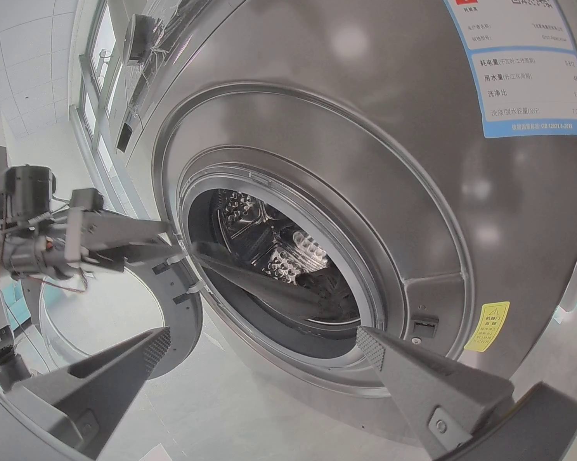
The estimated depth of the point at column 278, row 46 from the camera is 3.5 inches.
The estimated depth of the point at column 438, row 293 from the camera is 4.6 inches.
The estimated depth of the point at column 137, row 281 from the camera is 12.6 inches.
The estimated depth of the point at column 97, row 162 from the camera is 91.4 inches.
